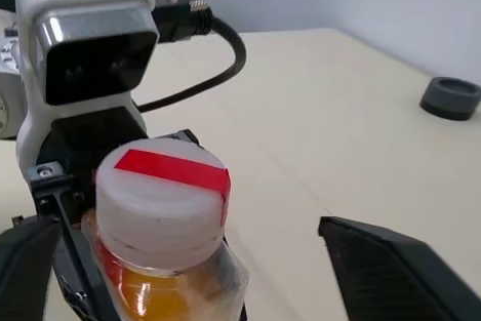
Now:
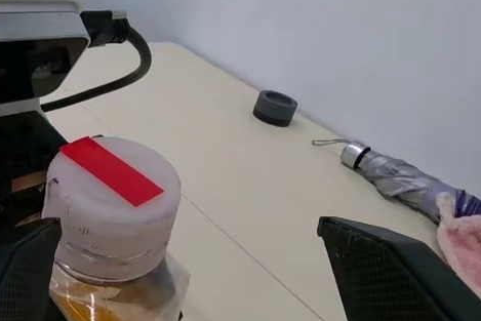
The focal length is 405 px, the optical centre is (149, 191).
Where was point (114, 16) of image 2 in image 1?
[193, 8]
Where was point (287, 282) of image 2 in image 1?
hidden
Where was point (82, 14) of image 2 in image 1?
[155, 9]
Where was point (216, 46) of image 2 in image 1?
[383, 29]
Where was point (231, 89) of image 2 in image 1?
[395, 78]
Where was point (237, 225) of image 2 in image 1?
hidden
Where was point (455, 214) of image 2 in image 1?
out of view
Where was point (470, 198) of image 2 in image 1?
out of view
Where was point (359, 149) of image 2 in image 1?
out of view
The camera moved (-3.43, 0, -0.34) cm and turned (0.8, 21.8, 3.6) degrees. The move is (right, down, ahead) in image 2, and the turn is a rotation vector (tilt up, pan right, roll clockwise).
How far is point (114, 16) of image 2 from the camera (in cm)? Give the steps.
Same point in image 1: (193, 8)
Lens distortion: small
Without the rotation = (193, 8) rotated by (-0.8, -21.8, -3.6) degrees = (24, 11)
Disparity in x = 24 − 114 = -90 px
Pixels from centre = 24 − 149 = -125 px
Depth = (focal length × move right − pixels from centre × move ahead) ÷ disparity = (405 × (-3.43) − (-125) × (-0.34)) ÷ (-90) = (-1389.15 − 42.5) ÷ (-90) = -1431.65 ÷ (-90) = 15.9 cm
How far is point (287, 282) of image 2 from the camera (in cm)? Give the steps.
Same point in image 1: hidden, so can't triangulate
Depth by eye ≈ 35.0 cm
